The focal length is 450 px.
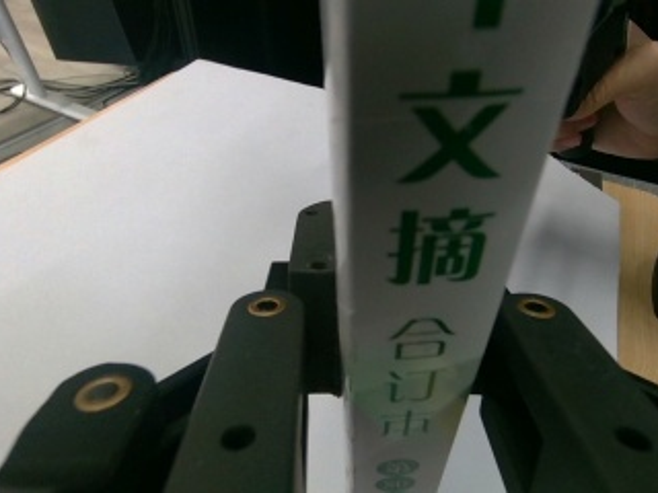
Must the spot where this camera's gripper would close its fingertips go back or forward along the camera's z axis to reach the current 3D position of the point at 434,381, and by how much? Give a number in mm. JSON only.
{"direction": "back", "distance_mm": 39}

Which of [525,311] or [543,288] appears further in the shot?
[543,288]

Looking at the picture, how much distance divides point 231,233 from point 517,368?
0.297 m

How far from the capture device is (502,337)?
0.239ft

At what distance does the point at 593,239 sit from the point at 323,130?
0.872 ft

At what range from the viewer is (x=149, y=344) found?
0.899 ft

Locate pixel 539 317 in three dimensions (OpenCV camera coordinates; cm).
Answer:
(3.5, 1.2, 7.3)

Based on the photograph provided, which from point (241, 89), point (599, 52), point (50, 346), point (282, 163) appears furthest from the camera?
point (241, 89)

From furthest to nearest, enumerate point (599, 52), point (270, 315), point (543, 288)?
1. point (543, 288)
2. point (599, 52)
3. point (270, 315)

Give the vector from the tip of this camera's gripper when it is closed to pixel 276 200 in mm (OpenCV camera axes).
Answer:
(-57, -40, 261)

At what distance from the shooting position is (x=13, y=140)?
164.4 cm

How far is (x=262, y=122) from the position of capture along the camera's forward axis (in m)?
0.463

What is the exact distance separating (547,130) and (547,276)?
0.300 meters

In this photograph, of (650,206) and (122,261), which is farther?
(650,206)

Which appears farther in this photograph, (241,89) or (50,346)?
(241,89)

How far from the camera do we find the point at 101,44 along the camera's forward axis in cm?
174.6

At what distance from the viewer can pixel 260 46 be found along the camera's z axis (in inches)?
60.38

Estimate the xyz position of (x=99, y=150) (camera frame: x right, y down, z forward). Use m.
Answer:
(-0.215, -0.090, 0.426)

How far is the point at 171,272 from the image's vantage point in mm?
316

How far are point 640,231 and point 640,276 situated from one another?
58mm

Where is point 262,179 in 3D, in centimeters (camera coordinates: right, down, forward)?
(-5.8, -5.8, 39.3)

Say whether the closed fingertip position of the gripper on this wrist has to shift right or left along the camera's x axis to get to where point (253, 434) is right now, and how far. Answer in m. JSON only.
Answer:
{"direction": "left", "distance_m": 0.023}

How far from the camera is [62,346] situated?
0.897ft

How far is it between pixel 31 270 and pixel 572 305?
374 millimetres

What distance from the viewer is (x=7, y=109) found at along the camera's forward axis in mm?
1799

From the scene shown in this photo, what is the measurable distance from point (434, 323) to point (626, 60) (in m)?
0.237

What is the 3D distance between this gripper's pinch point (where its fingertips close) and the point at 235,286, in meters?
0.211
